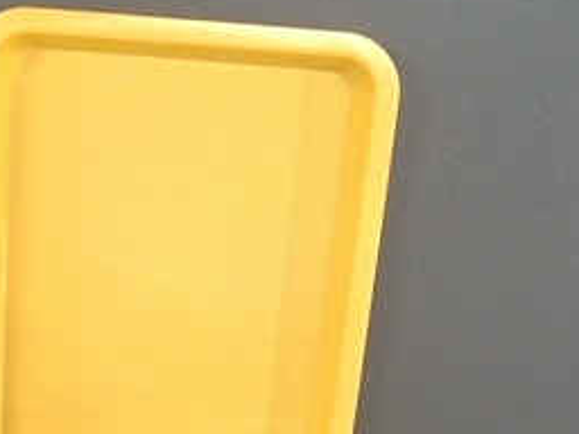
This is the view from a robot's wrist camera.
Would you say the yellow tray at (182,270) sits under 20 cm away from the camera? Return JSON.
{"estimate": false}

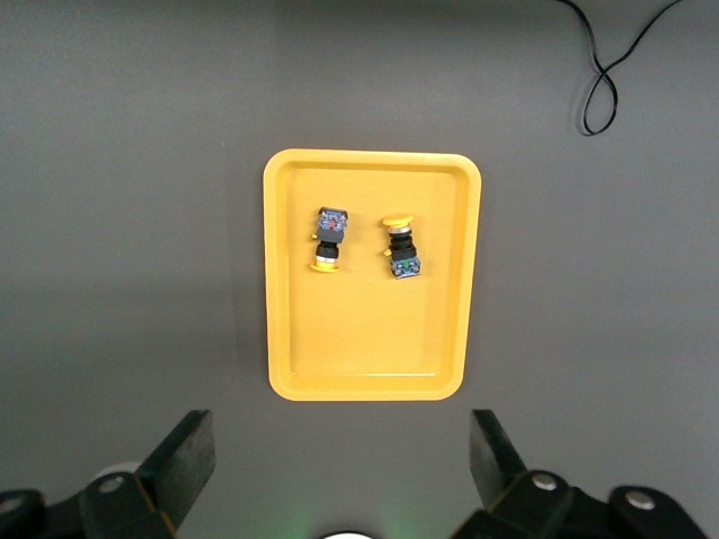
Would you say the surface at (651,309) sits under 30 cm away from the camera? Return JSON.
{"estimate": false}

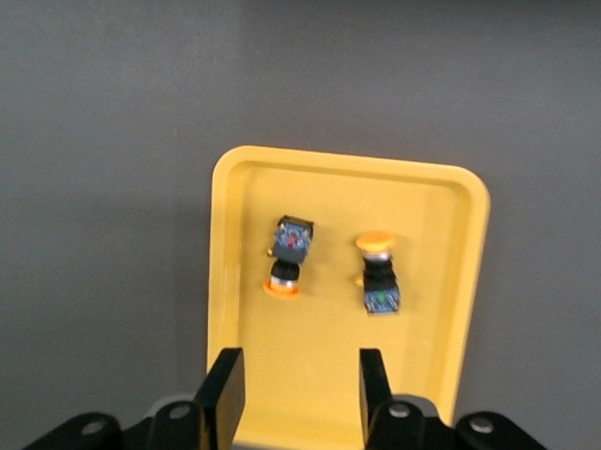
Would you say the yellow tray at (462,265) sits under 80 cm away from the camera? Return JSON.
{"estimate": true}

